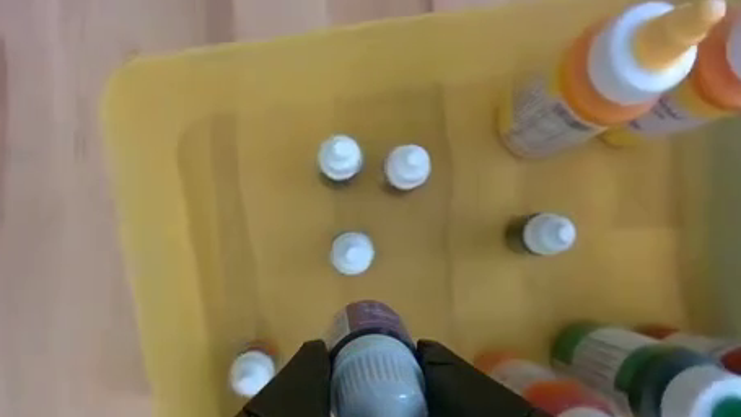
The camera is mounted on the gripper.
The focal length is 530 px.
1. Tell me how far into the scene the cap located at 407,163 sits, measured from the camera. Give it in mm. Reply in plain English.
The cap located at 407,163 appears at a camera distance of 213 mm.
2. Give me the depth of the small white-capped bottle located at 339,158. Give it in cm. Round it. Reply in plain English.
Looking through the camera, the small white-capped bottle located at 339,158 is about 21 cm away.
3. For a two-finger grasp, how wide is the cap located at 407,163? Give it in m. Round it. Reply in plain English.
The span of the cap located at 407,163 from edge to edge is 0.02 m.
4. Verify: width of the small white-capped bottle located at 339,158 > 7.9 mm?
Yep
